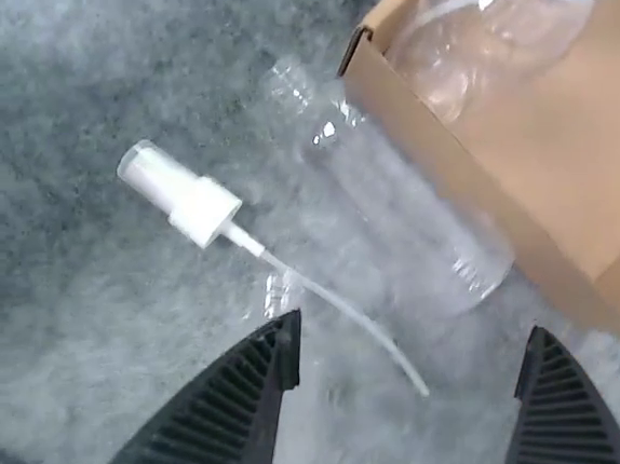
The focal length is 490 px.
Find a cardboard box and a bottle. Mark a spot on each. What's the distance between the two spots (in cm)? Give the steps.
Cardboard box: at (577, 159), depth ≈ 22.4 cm
Bottle: at (445, 262), depth ≈ 21.7 cm
Difference across the image ≈ 7.7 cm
Depth difference = 22.4 - 21.7 = 0.7 cm
Straight-line distance = √(difference across the image² + depth difference²) = √(7.7² + 0.7²) = 7.7 cm
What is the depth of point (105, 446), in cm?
19.9
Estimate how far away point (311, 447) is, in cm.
21.3
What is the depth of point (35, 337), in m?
0.19
